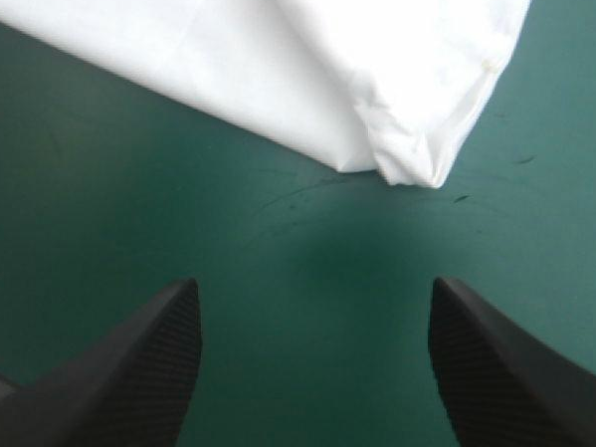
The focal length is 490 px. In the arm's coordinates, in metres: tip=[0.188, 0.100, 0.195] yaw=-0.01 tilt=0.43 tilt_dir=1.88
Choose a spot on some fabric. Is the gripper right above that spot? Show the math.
Fabric: at (367, 69)
Spot straight below the gripper: (339, 263)
Error right in the picture ≈ 0.011 m
Error up in the picture ≈ 0.092 m
Picture right, in the arm's axes = (cos(yaw), sin(yaw)) = (cos(-0.01), sin(-0.01)) = (1.000, -0.010)
Picture up, in the arm's axes = (-sin(yaw), cos(yaw)) = (0.010, 1.000)
Move = error right × picture right + error up × picture up = 0.011 × (1.000, -0.010) + 0.092 × (0.010, 1.000) = (0.012, 0.092) m
Goal = tip + move = (0.188, 0.100) + (0.012, 0.092) = (0.200, 0.192) m
Distance to move = √(0.012² + 0.092²) = 0.093 m
Lined up (within 0.02 m)? 0.093 ≥ 0.02, so no
